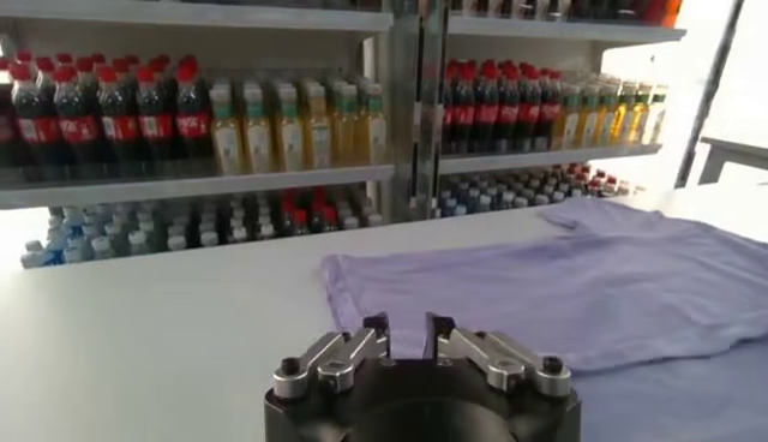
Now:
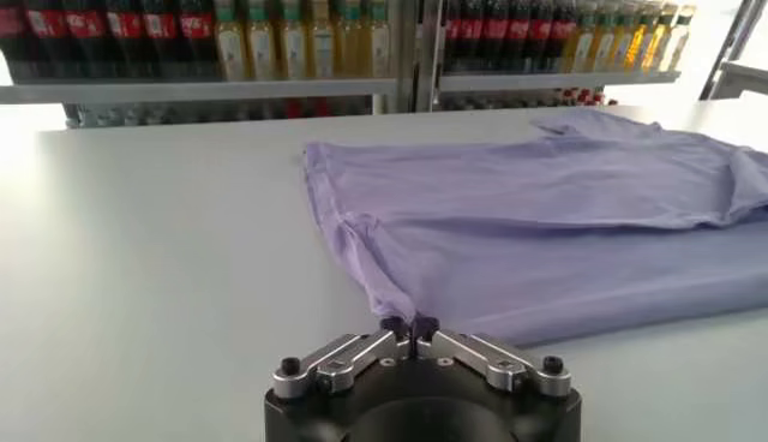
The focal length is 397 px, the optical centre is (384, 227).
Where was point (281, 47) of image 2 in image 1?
[278, 140]
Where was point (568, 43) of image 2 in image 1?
[556, 124]
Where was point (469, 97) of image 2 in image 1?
[464, 175]
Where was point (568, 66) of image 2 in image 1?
[557, 144]
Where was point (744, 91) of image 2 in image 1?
[726, 163]
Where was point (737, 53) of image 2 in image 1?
[701, 119]
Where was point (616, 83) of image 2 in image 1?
[603, 157]
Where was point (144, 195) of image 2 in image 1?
[147, 363]
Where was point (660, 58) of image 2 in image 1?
[642, 132]
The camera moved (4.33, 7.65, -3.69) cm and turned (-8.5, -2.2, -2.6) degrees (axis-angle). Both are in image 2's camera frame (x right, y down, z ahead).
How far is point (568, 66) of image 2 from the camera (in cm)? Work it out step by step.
Match in image 1: (557, 144)
Lens distortion: small
With the camera's turn undone = (557, 144) rotated by (8.5, 2.2, 2.6) degrees = (589, 87)
Parallax in x = 589 − 568 = 21 px
Pixels from centre = 589 − 384 = 205 px
Depth = (focal length × move right − pixels from centre × move ahead) / parallax = (397 × 4.33 − 205 × (-3.69)) / 21 = (1719.01 − (-756.45)) / 21 = 2475.46 / 21 = 117.9 cm
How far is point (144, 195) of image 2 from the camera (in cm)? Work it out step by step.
Match in image 1: (147, 363)
Lens distortion: small
With the camera's turn undone = (147, 363) rotated by (8.5, 2.2, 2.6) degrees = (171, 288)
Parallax in y = 288 − 195 = 93 px
Pixels from centre = 288 − 227 = 61 px
Depth = (focal length × move down − pixels from centre × move ahead) / parallax = (397 × 7.65 − 61 × (-3.69)) / 93 = (3037.05 − (-225.09)) / 93 = 3262.14 / 93 = 35.1 cm
